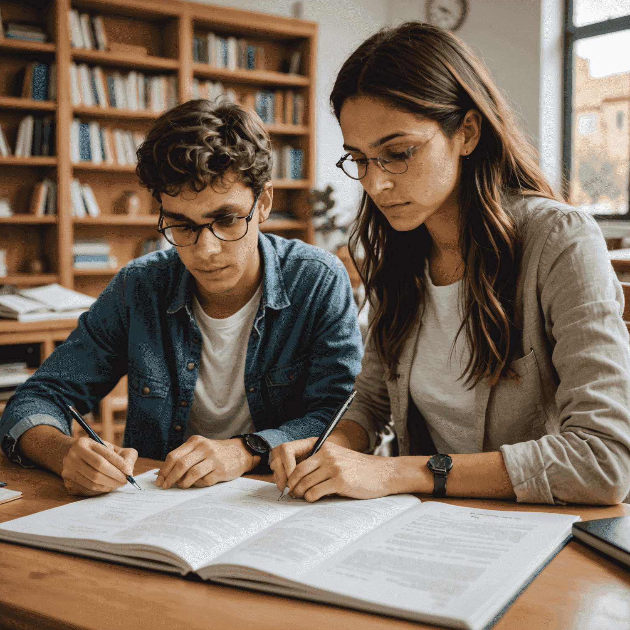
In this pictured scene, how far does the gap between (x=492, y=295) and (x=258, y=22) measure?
4.02m

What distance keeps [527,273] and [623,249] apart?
3.32 meters

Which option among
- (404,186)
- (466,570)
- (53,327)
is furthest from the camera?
(53,327)

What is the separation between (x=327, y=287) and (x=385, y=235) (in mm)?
198

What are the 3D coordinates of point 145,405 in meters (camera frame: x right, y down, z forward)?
(-0.36, 0.19, 1.39)

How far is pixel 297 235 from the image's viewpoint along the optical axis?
506 cm

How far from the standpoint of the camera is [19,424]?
1.19 meters

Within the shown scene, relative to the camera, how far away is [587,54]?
4.59 m

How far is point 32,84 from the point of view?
3.87m

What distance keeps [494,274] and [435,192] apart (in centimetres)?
17

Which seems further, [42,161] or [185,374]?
[42,161]

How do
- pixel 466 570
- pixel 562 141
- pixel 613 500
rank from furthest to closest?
pixel 562 141 → pixel 613 500 → pixel 466 570

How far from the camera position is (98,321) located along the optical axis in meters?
1.41

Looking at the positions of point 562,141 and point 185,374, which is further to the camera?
point 562,141

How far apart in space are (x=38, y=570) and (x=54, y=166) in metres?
3.78

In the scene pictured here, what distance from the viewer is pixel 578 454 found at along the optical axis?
878 millimetres

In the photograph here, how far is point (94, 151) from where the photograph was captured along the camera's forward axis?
13.4 feet

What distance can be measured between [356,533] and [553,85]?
4.60 m

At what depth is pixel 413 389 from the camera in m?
1.24

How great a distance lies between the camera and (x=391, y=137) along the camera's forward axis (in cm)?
104

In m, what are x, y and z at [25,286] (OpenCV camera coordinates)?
(-1.84, -0.18, 4.12)

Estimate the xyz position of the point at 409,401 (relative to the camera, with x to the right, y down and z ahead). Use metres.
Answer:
(0.18, 0.17, 1.26)

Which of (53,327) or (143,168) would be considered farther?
(53,327)
